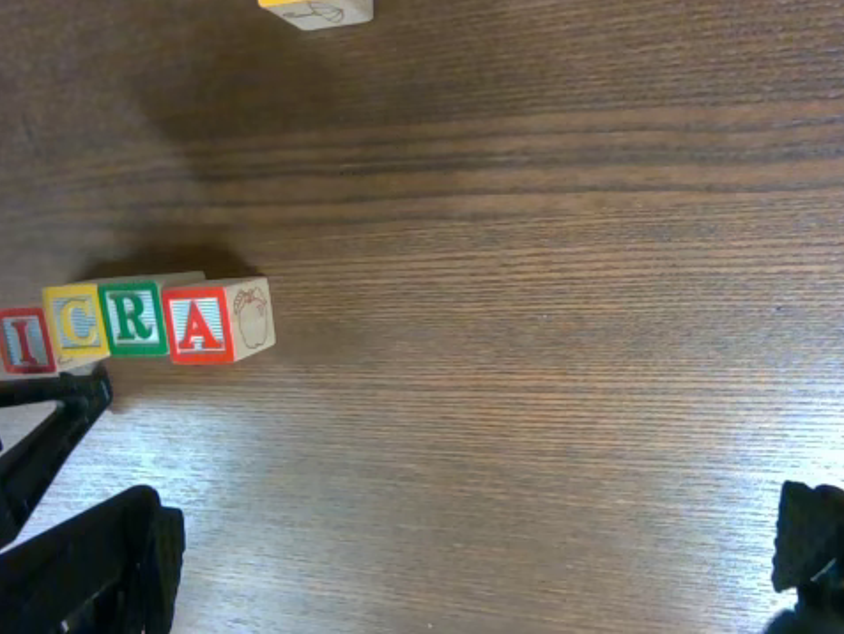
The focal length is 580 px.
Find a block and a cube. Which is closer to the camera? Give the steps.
Block: at (218, 309), depth ≈ 22.0 cm
Cube: at (18, 323), depth ≈ 24.8 cm
Compare the depths: 22.0 < 24.8
Answer: block
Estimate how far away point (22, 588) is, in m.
0.06
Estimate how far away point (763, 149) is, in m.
0.19
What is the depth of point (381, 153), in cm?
22.4
